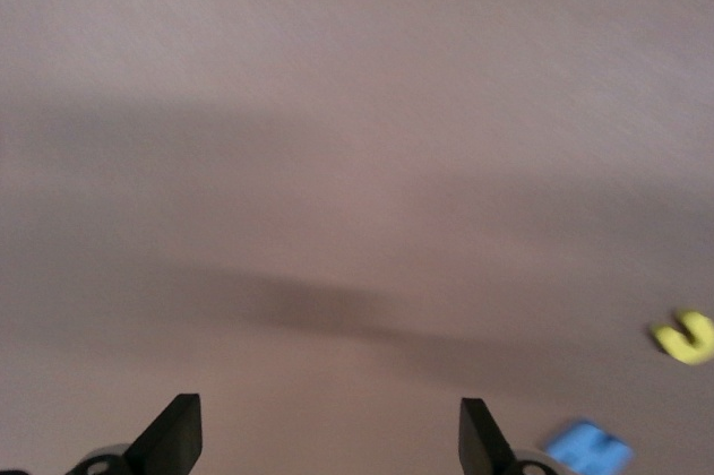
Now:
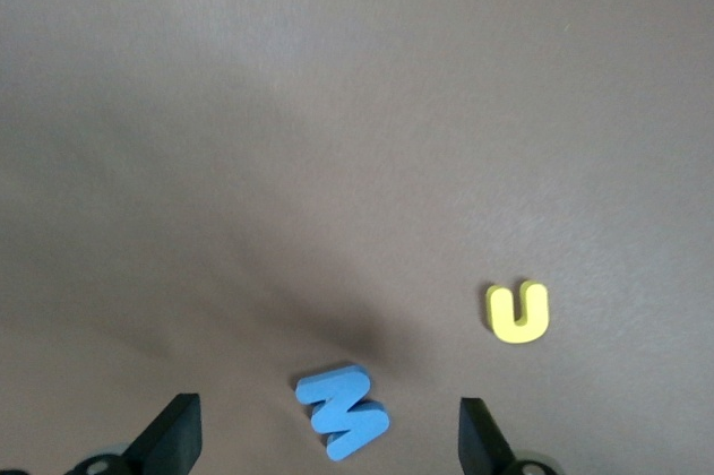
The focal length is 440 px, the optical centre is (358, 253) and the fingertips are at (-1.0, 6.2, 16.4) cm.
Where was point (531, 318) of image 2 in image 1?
[703, 343]
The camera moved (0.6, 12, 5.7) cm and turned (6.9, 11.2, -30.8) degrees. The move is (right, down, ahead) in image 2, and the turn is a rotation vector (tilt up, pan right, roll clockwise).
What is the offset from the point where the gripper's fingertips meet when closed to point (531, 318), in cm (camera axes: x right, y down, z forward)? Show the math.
Match in image 1: (703, 343)
Lens distortion: small
Corrected for the turn = (703, 343) rotated by (-6.9, -11.2, 30.8) degrees = (500, 520)
Disparity in y = 520 - 318 = 202 px
Pixels from centre = 520 - 253 = 267 px
Depth = (focal length × move down - pixels from centre × move ahead) / disparity = (440 × 12 - 267 × 5.7) / 202 = (5280 - 1521.9) / 202 = 3758.1 / 202 = 18.6 cm
Right of the camera = (x - centre x) × depth / focal length = (531 - 358) × 18.6 / 440 = 7.3 cm
Down from the camera = (y - centre y) × depth / focal length = (318 - 253) × 18.6 / 440 = 2.7 cm
From the fingertips = (right, down, depth) - fingertips = (7.3, 2.7, 18.6) - (-1.0, 6.2, 16.4) = (8.3, -3.5, 2.2) cm
Between the fingers? no
